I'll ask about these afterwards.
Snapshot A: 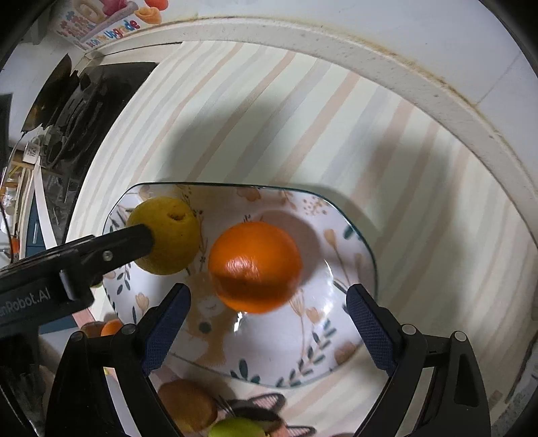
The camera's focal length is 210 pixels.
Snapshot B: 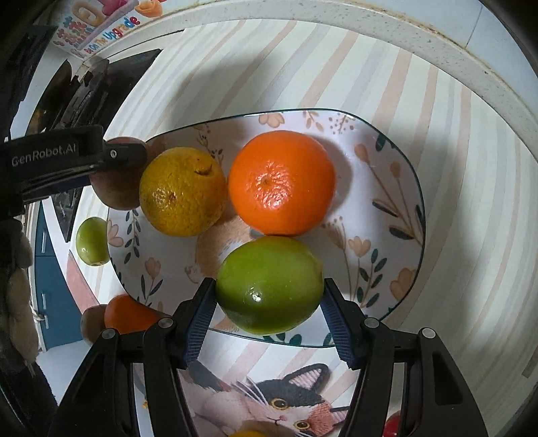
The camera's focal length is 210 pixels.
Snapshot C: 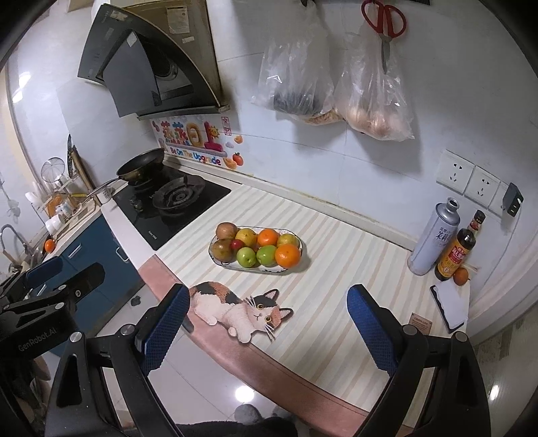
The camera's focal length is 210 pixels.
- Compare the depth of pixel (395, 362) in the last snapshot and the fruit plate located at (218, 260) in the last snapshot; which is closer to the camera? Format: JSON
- {"value": "pixel (395, 362) in the last snapshot"}
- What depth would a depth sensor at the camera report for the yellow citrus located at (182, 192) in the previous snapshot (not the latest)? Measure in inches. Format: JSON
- {"value_in": 4.3}
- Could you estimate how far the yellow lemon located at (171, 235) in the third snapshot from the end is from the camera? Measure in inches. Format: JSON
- {"value_in": 5.2}
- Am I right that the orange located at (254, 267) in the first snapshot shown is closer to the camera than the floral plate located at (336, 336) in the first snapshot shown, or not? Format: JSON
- {"value": true}
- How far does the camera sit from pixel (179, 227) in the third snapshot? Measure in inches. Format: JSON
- {"value_in": 28.6}
